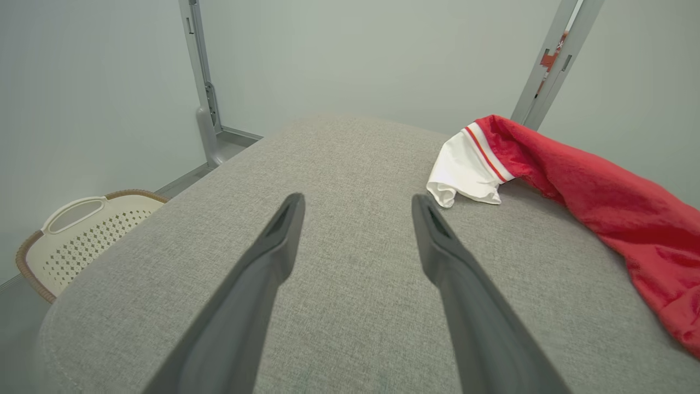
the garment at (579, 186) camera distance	10.1 inches.
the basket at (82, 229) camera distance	20.2 inches.
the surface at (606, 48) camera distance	21.3 inches.
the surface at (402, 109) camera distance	30.2 inches.
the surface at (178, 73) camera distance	24.7 inches.
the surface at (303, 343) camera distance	6.9 inches.
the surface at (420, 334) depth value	7.2 inches.
